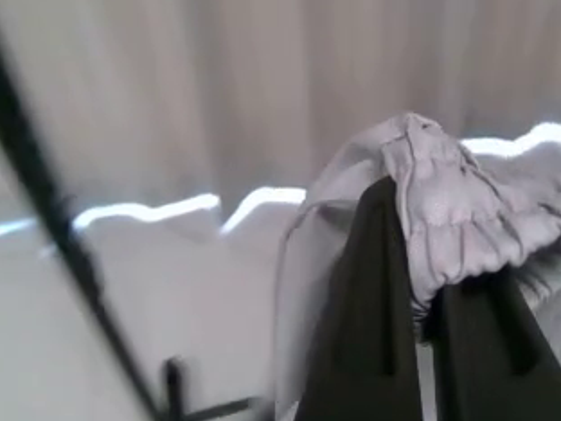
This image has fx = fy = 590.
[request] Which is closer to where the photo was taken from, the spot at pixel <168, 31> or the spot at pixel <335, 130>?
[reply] the spot at pixel <168, 31>
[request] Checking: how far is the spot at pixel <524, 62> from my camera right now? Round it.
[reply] around 1.4 m
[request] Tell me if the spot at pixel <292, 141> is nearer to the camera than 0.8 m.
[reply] no
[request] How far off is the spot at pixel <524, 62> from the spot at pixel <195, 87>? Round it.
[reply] around 0.8 m
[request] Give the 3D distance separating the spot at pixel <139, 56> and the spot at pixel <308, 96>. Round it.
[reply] around 0.4 m
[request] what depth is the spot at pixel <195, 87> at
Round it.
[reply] around 1.3 m
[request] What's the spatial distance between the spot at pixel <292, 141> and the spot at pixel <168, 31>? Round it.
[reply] around 0.4 m
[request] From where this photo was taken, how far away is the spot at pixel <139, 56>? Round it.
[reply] around 1.2 m
